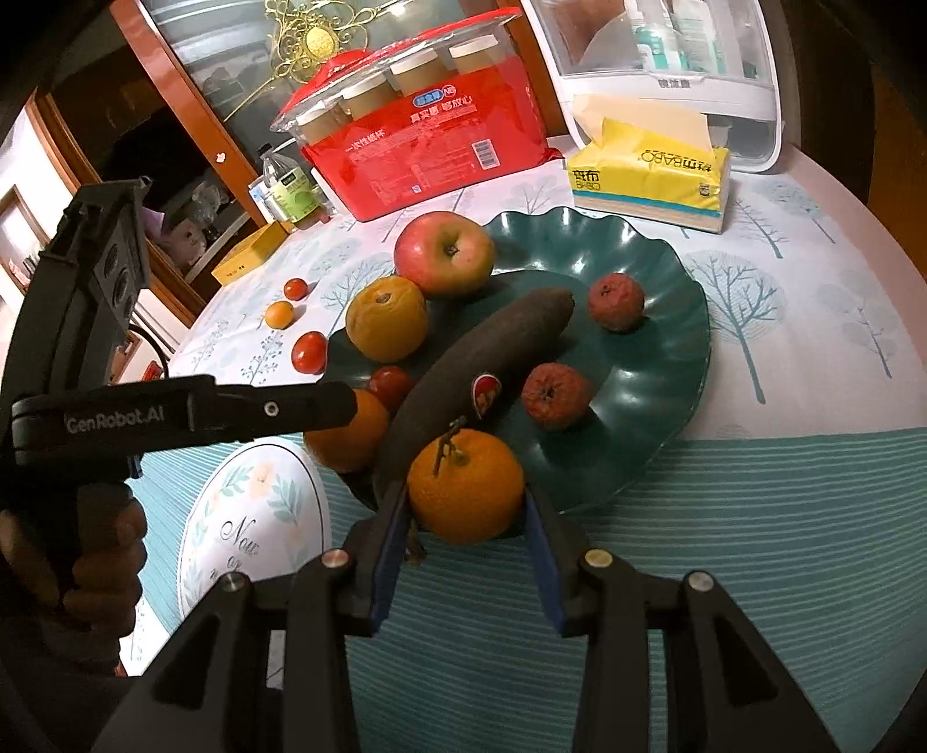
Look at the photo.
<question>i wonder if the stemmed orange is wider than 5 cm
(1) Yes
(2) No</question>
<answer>2</answer>
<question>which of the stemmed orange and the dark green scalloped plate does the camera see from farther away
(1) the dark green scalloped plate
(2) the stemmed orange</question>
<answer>1</answer>
